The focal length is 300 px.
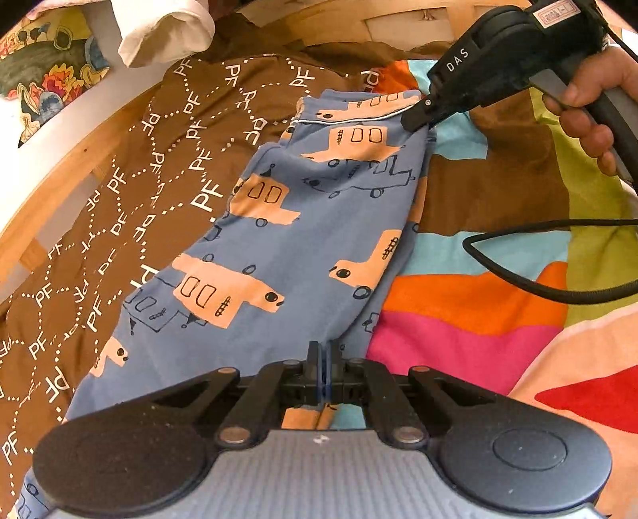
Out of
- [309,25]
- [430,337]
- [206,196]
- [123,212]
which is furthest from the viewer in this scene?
[309,25]

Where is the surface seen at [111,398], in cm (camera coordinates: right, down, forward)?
(-16.4, 9.1, 17.6)

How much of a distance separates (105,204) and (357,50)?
0.407m

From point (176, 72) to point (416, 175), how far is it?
394 mm

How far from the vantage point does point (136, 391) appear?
0.580 feet

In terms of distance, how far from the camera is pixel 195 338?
0.625 feet

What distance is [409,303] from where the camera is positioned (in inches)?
6.85

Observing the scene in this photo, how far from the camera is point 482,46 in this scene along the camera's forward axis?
0.108 metres

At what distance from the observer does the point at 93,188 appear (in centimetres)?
37.3

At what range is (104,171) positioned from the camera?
14.85 inches

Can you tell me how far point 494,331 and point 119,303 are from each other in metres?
0.287

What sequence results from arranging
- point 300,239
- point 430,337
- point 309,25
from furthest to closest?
point 309,25 → point 300,239 → point 430,337

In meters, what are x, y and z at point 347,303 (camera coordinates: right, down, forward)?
(0.014, 0.013, 0.175)

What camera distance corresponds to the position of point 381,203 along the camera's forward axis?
0.206m

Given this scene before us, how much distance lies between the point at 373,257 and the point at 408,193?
0.183 feet

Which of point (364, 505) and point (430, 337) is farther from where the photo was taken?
point (430, 337)

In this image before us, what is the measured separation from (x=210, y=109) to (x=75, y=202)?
271 millimetres

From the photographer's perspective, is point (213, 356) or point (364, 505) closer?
point (364, 505)

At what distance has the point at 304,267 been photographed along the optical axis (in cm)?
20.2

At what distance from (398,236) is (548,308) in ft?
0.348

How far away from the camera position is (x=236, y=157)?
289 millimetres

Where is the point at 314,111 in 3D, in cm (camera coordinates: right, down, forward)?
(-0.8, -16.5, 26.1)
